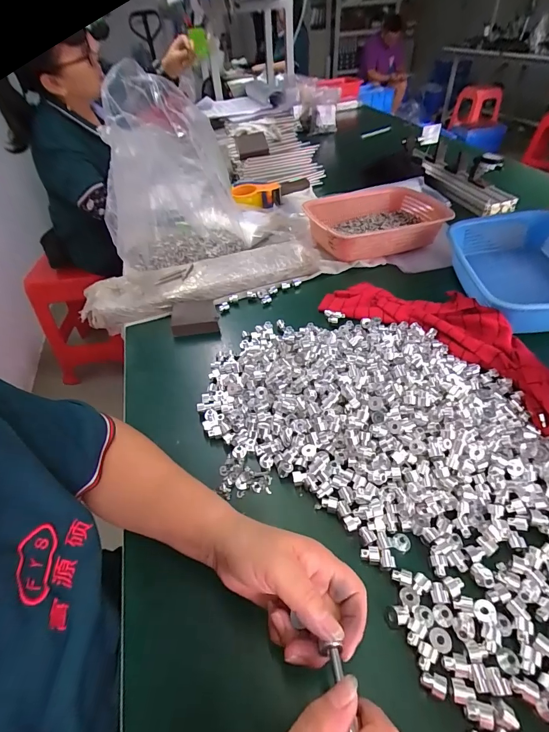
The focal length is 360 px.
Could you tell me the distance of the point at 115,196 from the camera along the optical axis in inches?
31.86

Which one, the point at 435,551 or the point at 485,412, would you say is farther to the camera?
the point at 485,412

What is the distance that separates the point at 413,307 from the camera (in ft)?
1.98

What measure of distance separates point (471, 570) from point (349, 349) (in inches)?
11.66

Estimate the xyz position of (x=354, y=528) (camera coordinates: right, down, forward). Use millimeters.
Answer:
(83, 169, 369)

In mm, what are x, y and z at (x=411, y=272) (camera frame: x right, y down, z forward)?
(287, -196, 747)

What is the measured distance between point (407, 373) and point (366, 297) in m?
0.22

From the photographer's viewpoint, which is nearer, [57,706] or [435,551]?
[57,706]

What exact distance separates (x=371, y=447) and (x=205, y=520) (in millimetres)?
209

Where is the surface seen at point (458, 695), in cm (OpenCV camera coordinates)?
(14.2, 25.5, 27.6)

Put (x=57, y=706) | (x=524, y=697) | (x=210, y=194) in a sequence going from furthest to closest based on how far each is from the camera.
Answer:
1. (x=210, y=194)
2. (x=524, y=697)
3. (x=57, y=706)

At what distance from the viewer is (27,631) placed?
219mm

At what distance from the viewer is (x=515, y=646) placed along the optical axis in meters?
0.29

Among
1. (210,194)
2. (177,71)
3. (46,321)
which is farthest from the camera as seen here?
(46,321)

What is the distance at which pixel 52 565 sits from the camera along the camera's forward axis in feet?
0.83

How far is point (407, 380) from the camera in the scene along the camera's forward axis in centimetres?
45.9

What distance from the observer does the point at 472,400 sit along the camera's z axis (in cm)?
43.7

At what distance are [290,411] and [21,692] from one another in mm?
324

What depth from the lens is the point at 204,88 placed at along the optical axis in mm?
1349

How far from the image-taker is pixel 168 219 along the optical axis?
843 millimetres

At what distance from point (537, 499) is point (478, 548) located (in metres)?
0.09

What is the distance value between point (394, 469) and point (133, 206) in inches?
31.92
